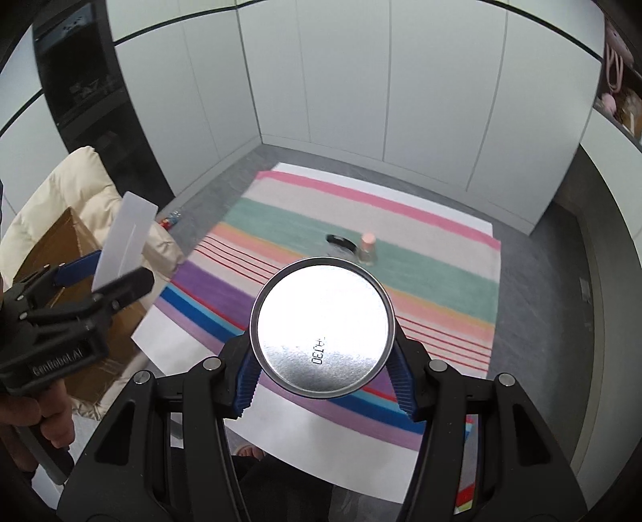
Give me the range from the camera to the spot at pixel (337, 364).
8.2 cm
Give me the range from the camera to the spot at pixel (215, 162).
135.2 cm
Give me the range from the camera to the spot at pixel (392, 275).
39.1 cm
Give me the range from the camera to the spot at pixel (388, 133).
109.4 cm
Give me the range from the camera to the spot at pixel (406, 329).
33.3 cm
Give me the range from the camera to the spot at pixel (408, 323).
33.9 cm
